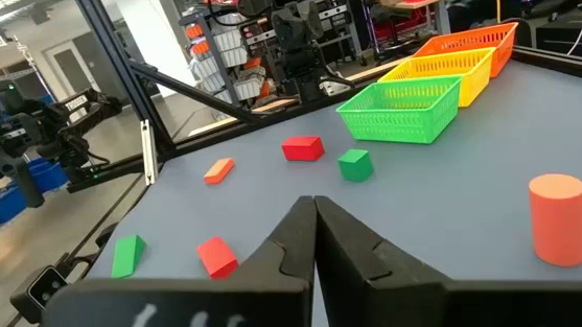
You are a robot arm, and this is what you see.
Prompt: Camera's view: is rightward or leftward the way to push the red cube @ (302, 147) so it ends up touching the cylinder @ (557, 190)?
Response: rightward

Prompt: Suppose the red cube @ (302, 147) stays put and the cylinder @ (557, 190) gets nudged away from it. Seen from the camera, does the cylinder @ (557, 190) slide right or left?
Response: right

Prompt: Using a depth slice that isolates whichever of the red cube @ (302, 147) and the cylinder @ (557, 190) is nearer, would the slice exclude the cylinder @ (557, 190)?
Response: no

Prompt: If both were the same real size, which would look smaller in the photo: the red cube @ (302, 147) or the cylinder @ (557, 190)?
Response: the red cube

